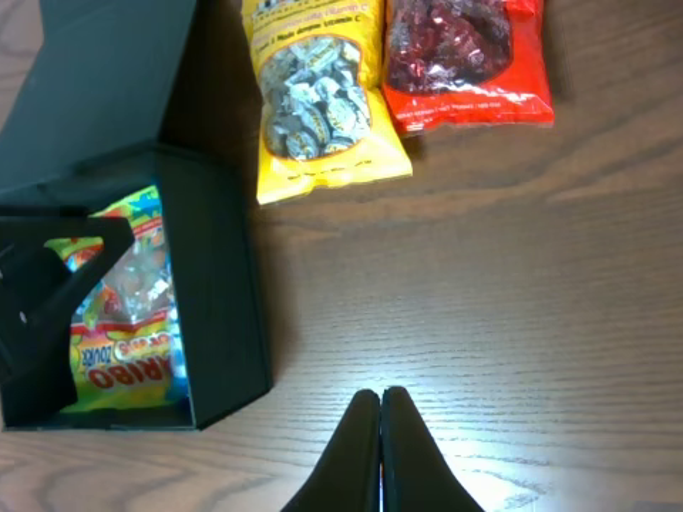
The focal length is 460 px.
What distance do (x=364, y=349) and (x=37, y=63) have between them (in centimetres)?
39.6

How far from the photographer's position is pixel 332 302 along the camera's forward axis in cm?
33.7

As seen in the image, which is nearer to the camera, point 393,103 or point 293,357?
point 393,103

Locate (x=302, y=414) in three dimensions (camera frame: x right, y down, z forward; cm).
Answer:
(-2.9, 12.0, 35.2)

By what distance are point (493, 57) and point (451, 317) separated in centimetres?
15.9

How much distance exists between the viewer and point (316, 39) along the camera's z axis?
29.5cm

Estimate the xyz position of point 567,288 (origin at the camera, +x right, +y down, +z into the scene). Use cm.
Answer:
(13.5, 1.9, 26.7)

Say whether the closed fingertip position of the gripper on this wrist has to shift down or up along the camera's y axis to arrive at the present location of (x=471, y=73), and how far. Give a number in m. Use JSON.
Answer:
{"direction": "up", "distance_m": 0.138}

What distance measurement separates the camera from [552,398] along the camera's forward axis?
27.3 centimetres

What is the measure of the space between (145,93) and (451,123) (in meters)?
0.207

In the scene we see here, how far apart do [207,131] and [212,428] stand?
0.801 feet

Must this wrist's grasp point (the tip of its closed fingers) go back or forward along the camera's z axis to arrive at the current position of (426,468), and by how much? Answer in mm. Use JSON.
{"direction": "back", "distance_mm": 34}

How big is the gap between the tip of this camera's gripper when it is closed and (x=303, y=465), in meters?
0.290

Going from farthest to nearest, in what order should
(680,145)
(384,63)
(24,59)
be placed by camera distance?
(24,59)
(384,63)
(680,145)

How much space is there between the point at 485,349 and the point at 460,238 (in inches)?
2.87

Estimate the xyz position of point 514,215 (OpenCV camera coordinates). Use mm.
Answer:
(107, -25, 278)

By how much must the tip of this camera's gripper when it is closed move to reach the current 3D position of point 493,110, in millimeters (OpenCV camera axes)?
(79, -117, 160)

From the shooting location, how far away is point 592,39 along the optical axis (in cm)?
25.4

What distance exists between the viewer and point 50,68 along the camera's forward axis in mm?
420

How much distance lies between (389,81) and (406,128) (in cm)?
3.0

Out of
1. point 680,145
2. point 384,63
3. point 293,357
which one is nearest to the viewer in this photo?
point 680,145

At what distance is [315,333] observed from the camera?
34.4cm

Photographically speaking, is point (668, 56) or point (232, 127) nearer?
point (668, 56)

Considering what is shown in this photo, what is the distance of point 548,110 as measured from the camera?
0.242 m

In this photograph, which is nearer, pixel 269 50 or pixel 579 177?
pixel 579 177

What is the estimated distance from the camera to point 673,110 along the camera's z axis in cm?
23.8

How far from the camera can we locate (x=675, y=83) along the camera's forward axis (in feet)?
0.780
